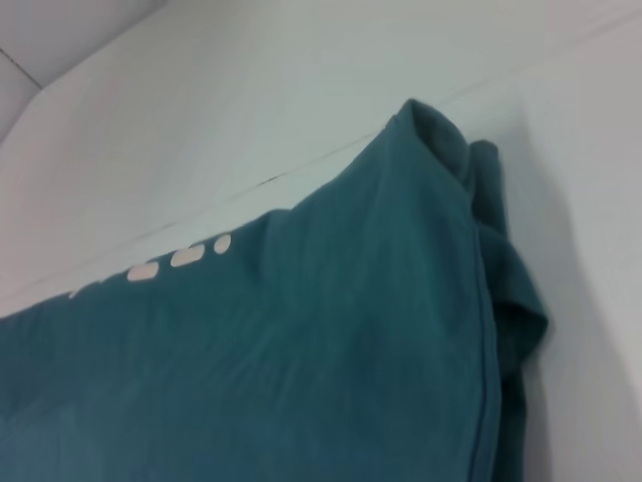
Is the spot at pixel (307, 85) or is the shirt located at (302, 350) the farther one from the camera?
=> spot at pixel (307, 85)
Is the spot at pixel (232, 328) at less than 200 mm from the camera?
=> No.
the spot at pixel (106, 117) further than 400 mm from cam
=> Yes.
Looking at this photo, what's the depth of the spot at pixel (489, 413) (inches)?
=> 9
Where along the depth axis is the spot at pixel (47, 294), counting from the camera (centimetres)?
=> 58
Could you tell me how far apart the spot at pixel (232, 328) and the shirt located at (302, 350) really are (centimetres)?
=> 6
